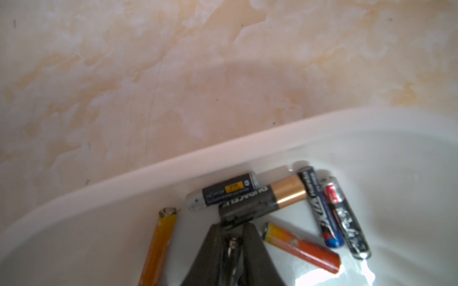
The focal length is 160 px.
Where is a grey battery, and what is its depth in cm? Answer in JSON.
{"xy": [218, 193], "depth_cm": 8.9}
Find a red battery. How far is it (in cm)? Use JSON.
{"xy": [309, 251], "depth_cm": 8.4}
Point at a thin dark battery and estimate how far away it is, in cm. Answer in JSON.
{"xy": [342, 211], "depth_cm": 8.6}
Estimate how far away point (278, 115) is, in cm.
10.1
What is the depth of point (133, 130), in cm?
10.4
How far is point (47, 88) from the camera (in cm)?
10.9
